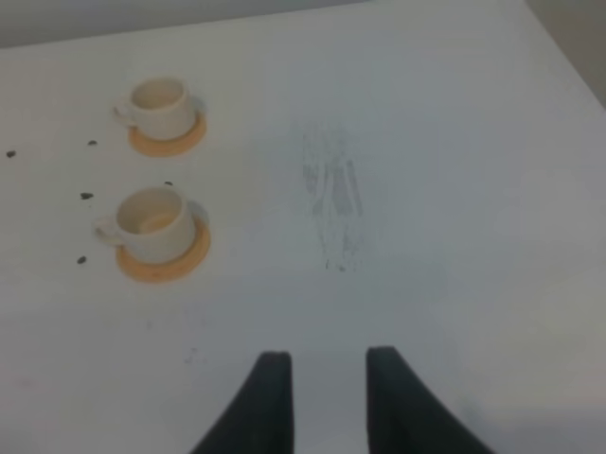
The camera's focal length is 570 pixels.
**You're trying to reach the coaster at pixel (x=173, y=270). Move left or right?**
left

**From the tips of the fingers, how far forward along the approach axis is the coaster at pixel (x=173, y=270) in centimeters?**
28.0

